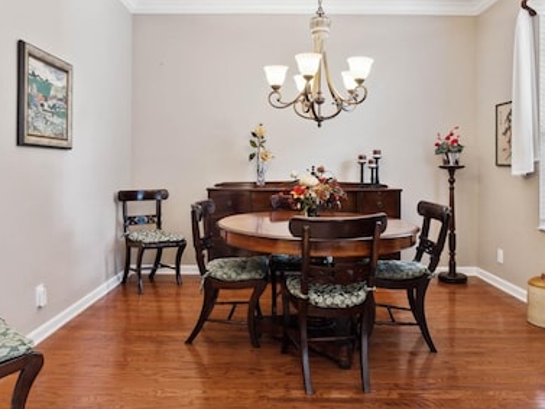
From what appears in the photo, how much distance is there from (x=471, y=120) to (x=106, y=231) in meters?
3.80

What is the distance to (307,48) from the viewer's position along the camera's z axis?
460 cm

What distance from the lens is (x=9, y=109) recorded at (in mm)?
2532

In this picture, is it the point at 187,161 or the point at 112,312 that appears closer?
the point at 112,312

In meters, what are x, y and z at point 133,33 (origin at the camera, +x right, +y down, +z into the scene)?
(-1.46, -1.80, 4.56)

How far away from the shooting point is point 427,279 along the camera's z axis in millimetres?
2828

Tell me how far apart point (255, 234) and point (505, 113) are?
289 cm

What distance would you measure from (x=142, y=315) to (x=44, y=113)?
163cm

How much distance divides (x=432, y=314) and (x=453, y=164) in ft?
5.37

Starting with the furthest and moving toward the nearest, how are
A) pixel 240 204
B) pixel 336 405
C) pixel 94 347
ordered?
pixel 240 204 > pixel 94 347 > pixel 336 405

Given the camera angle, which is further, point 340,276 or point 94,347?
point 94,347

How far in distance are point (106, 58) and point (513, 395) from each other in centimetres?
388

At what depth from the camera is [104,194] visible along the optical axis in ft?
13.3

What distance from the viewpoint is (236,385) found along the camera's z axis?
2.44 m

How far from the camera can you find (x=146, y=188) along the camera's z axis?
4.74 metres

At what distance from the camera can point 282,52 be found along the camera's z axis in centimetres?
457

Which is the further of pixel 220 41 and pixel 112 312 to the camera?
pixel 220 41

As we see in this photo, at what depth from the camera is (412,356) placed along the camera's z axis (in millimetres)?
2815

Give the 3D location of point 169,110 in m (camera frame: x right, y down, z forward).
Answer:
(-1.08, -1.00, 4.65)

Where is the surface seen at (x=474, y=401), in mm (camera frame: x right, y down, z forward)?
(995, 956, 2306)

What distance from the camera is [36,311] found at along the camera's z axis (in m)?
2.95

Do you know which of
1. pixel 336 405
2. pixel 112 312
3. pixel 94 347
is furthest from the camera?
pixel 112 312

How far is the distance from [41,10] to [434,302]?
12.2 feet
